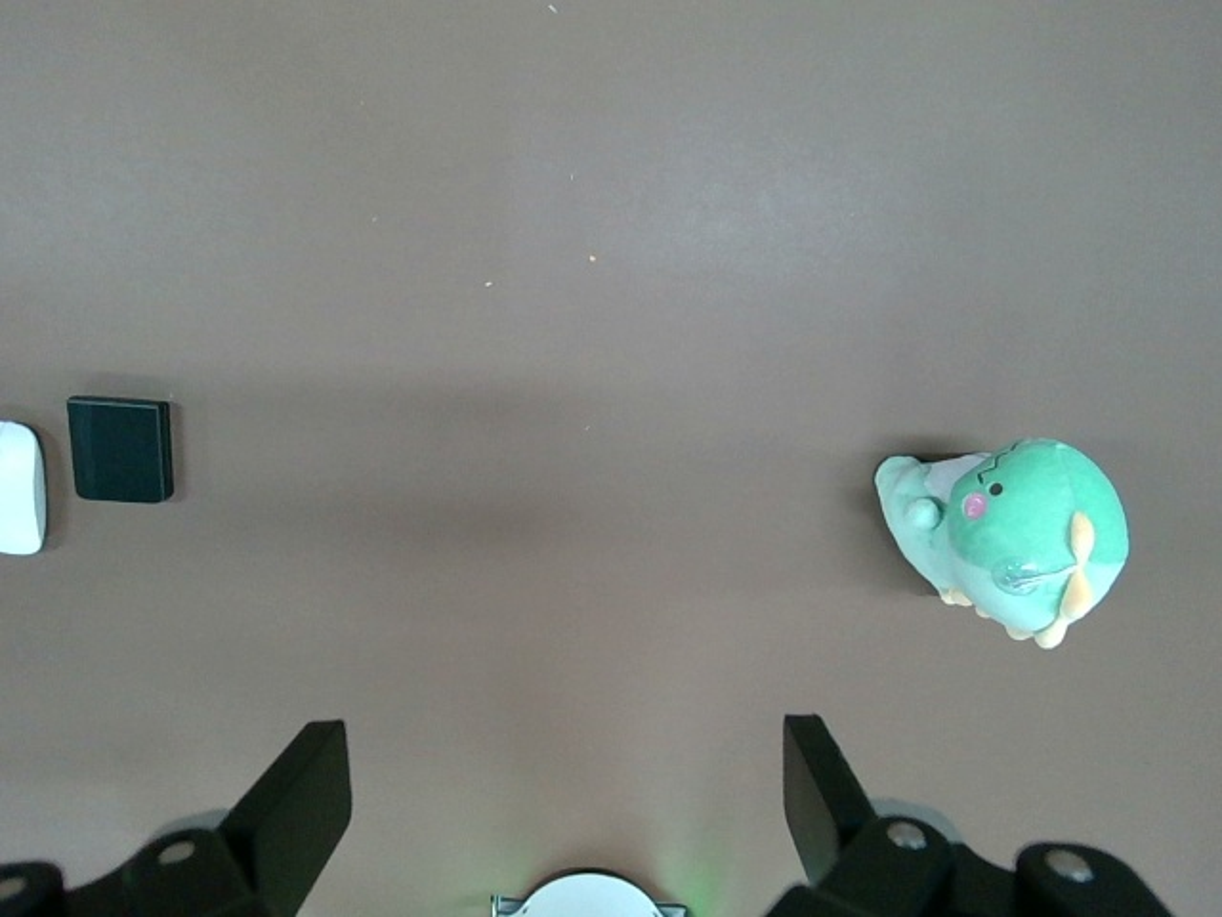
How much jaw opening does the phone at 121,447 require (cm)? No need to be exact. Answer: 8 cm
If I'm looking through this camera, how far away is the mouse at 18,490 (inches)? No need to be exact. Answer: 23 in
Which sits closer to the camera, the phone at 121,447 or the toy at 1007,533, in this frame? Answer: The toy
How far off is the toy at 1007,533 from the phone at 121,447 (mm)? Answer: 654 mm
